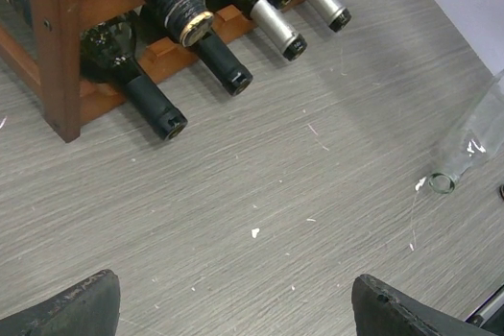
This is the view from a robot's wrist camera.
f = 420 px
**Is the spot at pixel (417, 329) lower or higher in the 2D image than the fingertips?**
Lower

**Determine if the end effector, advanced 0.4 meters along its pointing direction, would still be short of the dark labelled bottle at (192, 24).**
No

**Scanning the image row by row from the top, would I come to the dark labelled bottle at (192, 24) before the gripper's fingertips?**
Yes

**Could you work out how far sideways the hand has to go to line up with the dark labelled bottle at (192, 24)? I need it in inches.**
Left by 1.2 inches

